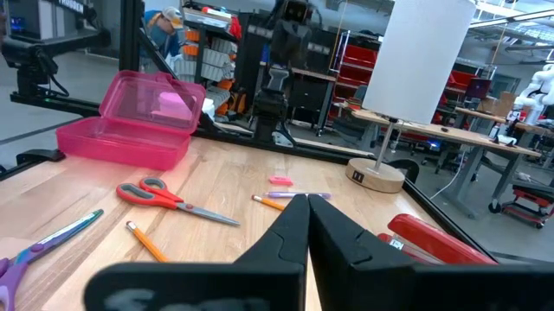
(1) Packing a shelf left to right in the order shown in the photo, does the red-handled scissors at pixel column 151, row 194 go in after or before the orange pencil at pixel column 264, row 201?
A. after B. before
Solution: B. before
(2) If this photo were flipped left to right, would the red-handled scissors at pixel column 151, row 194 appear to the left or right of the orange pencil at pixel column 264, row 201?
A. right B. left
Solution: A. right
